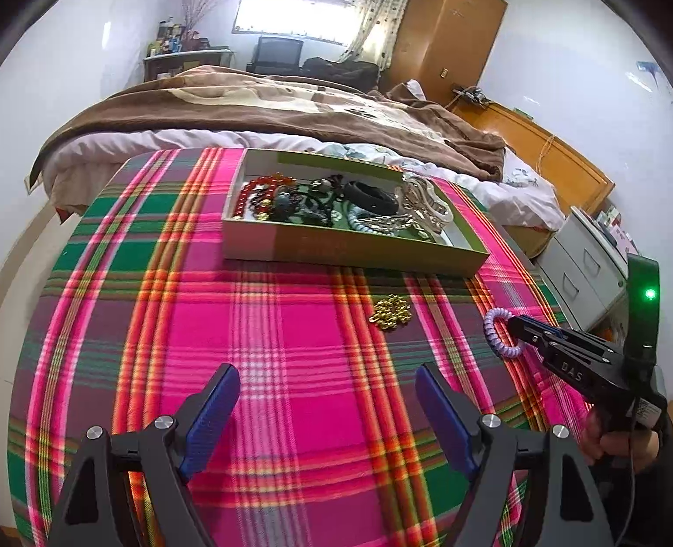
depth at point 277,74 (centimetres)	191.8
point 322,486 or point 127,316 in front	point 322,486
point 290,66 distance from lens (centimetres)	191.9
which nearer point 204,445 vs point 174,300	point 204,445
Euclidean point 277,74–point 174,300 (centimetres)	259.5
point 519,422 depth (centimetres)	15.0
